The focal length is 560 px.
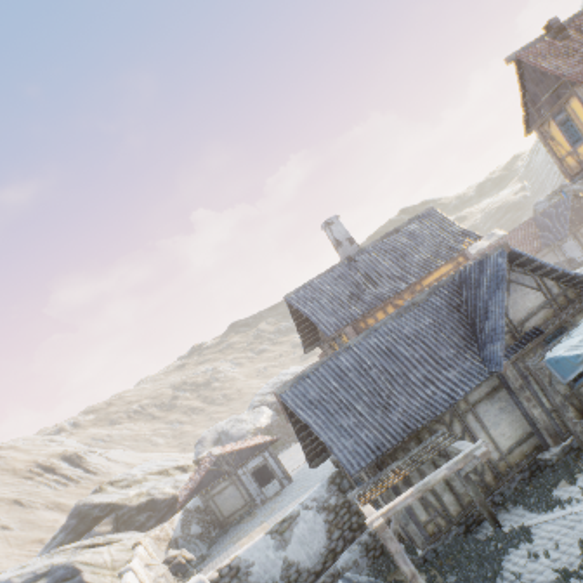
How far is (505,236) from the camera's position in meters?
55.7

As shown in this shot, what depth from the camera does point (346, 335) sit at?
2723cm

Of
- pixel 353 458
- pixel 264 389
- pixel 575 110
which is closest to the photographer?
pixel 353 458

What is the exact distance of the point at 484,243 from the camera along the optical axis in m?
73.5

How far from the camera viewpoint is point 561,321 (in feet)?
56.3

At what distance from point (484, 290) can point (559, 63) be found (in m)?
12.7

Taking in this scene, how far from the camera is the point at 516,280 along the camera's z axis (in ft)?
57.7

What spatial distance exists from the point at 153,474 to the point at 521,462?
138 feet

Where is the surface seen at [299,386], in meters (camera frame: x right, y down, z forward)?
(0.28, 3.10, 17.56)

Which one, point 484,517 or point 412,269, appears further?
point 412,269

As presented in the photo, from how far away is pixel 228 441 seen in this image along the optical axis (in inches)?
2297

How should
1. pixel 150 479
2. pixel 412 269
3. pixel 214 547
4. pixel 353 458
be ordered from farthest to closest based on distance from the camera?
pixel 150 479 > pixel 214 547 > pixel 412 269 > pixel 353 458

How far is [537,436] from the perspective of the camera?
648 inches

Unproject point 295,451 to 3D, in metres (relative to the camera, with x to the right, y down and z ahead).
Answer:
(0.48, 14.82, 49.49)

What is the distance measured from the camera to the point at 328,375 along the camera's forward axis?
1761 centimetres

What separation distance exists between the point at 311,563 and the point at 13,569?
84.3 feet

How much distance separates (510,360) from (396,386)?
354cm

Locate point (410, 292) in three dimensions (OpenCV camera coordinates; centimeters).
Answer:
(607, 17, 2801)

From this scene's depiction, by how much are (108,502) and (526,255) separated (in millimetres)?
41032

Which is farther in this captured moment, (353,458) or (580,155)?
(580,155)

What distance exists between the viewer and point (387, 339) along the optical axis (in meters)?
18.2

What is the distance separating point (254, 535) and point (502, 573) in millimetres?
20671

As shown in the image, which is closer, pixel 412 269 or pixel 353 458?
pixel 353 458
